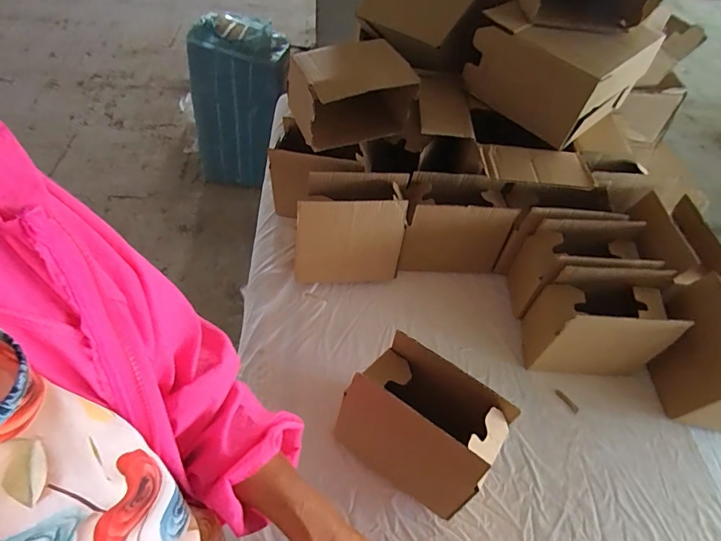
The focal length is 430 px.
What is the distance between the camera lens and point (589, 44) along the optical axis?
695 mm

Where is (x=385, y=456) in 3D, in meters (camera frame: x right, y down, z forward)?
(0.031, 0.230, 0.537)

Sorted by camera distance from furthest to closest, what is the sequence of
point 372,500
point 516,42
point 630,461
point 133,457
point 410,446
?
point 516,42
point 630,461
point 372,500
point 410,446
point 133,457

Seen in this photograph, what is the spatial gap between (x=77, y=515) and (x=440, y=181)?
0.695 meters

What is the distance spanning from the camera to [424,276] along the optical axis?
80.4 centimetres

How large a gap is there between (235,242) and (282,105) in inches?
32.00

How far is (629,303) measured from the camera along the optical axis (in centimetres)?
65.4

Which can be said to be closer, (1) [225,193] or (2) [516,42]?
(2) [516,42]

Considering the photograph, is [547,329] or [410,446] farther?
[547,329]

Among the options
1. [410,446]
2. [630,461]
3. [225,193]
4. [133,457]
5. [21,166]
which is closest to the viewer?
[21,166]

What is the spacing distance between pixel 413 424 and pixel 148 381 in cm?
29.2

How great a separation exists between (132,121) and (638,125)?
2202 millimetres

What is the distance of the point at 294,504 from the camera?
0.328 meters

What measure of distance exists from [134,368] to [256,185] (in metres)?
1.748

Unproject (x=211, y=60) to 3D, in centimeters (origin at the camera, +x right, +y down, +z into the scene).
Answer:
(-51.9, -73.2, 151.0)

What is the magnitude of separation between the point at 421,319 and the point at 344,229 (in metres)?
0.207

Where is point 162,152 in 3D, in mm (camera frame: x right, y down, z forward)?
(-952, -566, 2079)

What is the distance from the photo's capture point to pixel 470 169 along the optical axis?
784 mm

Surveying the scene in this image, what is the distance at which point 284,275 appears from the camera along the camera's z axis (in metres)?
0.781

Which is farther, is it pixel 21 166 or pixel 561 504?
pixel 561 504

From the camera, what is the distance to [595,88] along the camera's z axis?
2.141 feet

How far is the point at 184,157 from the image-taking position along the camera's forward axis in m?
2.027

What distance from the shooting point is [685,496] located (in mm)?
607
